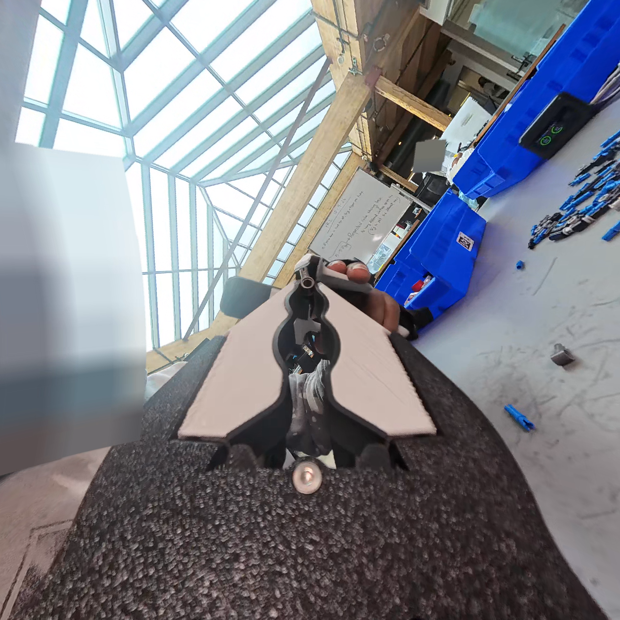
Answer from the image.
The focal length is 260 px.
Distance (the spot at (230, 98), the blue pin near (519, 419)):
634.3cm.
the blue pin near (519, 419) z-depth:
15.4cm.
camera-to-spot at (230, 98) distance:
481.9cm.
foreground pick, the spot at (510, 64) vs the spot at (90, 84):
The spot at (90, 84).
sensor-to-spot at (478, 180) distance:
66.2cm.
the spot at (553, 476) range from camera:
12.4cm.
